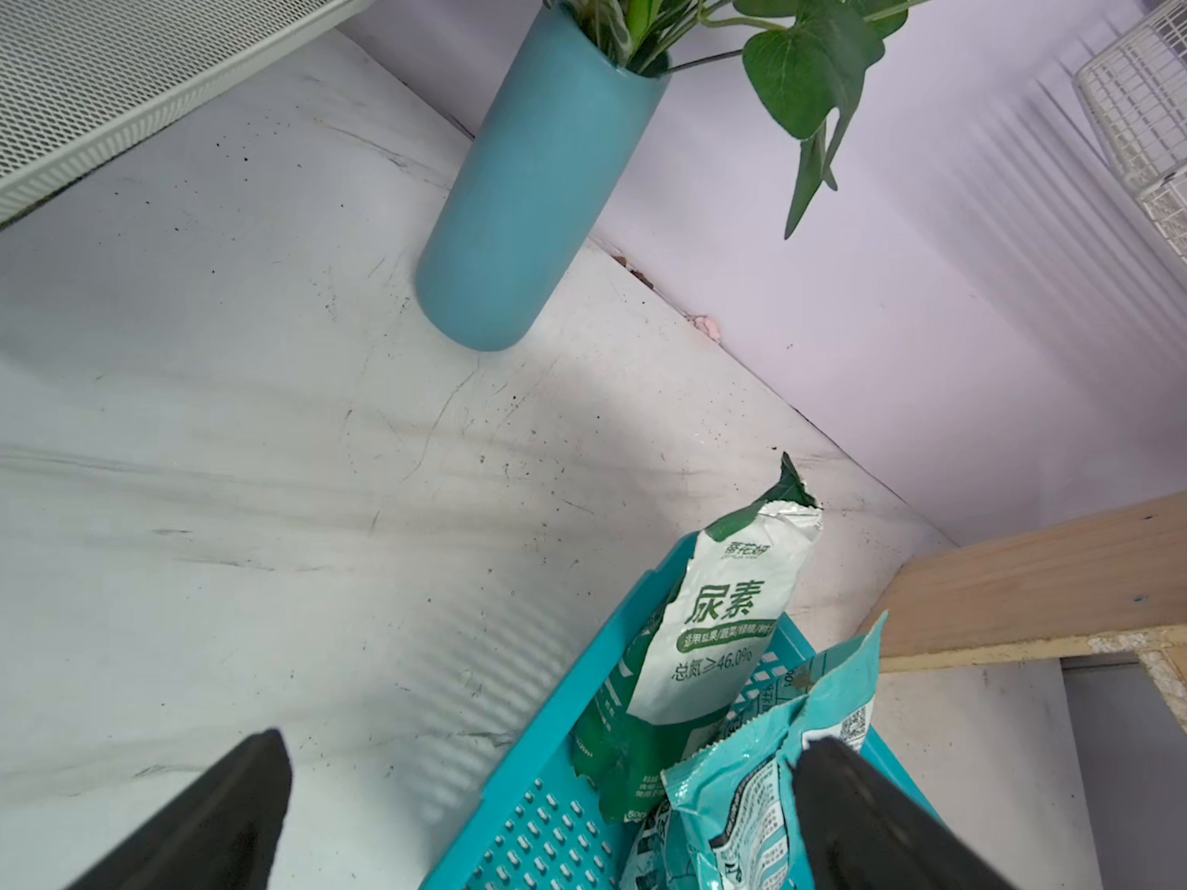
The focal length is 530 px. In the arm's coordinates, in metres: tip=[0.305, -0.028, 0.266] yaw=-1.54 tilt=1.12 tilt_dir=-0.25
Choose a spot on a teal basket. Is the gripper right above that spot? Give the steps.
Teal basket: at (523, 880)
Spot straight below the gripper: (318, 808)
Error right in the picture ~ 0.117 m
Error up in the picture ~ -0.032 m
Picture right, in the arm's axes = (cos(yaw), sin(yaw)) = (cos(-1.54), sin(-1.54)) = (0.031, -1.000)
Picture up, in the arm's axes = (-sin(yaw), cos(yaw)) = (1.000, 0.031)
Move = error right * picture right + error up * picture up = 0.117 * (0.031, -1.000) + (-0.032) * (1.000, 0.031) = (-0.028, -0.118) m
Goal = tip + move = (0.305, -0.028) + (-0.028, -0.118) = (0.277, -0.146) m
Length of the move = sqrt((-0.028)**2 + (-0.118)**2) = 0.121 m
Lined up (within 0.02 m)? 0.121 >= 0.02, so no
